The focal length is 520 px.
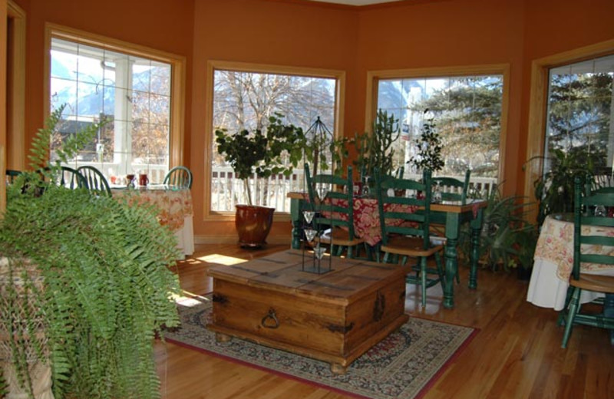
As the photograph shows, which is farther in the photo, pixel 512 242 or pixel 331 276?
pixel 512 242

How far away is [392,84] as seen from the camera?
21.2 ft

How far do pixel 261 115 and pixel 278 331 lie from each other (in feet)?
13.9

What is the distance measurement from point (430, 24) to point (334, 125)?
64.5 inches

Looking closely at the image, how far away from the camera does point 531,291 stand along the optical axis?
3.35 meters

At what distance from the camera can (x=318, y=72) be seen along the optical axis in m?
6.42

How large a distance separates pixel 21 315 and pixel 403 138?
5947mm

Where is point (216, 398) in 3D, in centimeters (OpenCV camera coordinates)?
(-40, 89, 233)

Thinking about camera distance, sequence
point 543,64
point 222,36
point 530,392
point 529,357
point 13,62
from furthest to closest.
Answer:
1. point 222,36
2. point 543,64
3. point 13,62
4. point 529,357
5. point 530,392

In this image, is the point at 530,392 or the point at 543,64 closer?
the point at 530,392

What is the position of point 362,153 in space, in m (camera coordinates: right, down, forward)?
(0.63, -0.53, 5.94)

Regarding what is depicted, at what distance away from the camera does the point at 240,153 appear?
19.1 feet

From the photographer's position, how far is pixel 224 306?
2941mm

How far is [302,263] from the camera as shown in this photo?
3.17m

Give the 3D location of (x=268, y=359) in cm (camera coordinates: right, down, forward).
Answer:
(-21, 86, 281)

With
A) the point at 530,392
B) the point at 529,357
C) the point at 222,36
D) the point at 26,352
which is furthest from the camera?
the point at 222,36

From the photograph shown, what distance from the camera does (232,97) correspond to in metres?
6.44

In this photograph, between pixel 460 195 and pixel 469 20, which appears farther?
pixel 469 20

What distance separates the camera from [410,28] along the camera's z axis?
6219 millimetres

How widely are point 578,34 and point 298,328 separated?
387 centimetres

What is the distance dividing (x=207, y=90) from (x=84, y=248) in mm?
5615

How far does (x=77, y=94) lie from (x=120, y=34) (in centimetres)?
77

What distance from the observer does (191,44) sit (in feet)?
20.0
